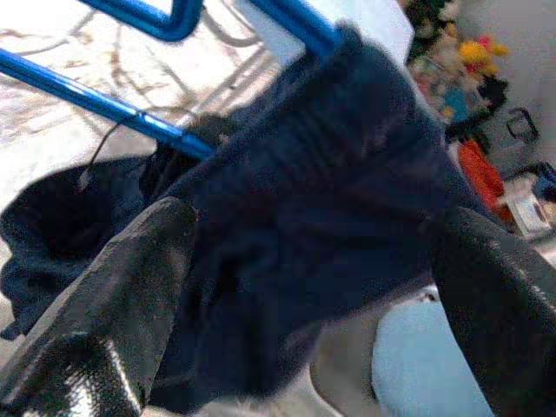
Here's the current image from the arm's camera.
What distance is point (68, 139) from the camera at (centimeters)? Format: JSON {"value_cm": 88.2}
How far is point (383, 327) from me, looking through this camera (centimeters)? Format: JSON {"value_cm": 83.5}
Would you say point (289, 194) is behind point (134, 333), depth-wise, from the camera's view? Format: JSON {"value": true}
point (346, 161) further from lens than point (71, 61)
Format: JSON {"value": false}
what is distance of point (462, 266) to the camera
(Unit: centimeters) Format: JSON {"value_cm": 8.2}
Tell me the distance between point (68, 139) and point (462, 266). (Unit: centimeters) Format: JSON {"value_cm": 99.6}
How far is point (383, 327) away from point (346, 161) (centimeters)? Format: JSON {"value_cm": 81.0}
